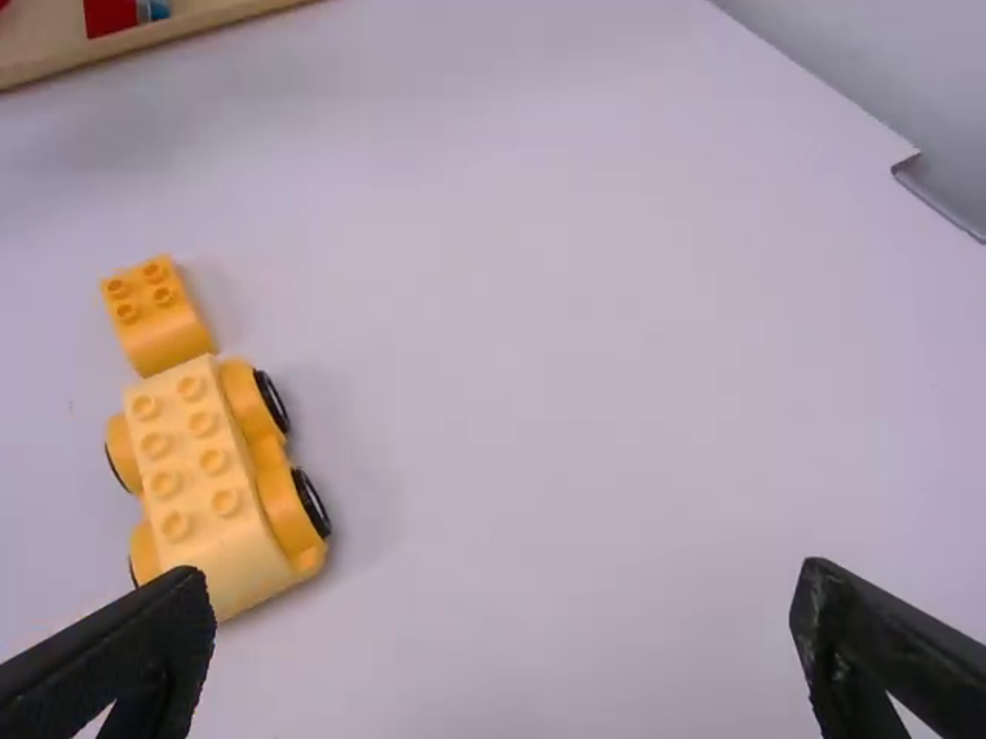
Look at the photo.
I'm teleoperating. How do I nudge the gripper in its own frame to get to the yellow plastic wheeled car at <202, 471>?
9.7 centimetres left / 4.2 centimetres down / 9.4 centimetres forward

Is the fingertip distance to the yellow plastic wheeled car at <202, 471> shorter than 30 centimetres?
Yes

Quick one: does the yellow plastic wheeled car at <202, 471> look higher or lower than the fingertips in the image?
Higher

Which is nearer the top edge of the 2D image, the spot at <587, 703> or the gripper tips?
The gripper tips

